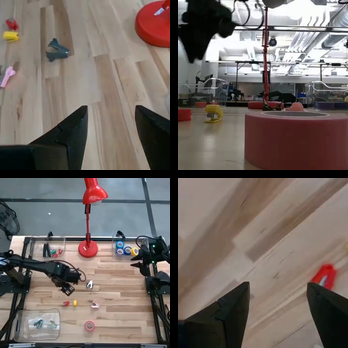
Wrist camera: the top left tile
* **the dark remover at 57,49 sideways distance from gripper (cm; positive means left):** +11.6
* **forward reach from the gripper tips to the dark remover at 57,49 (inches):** 11.5
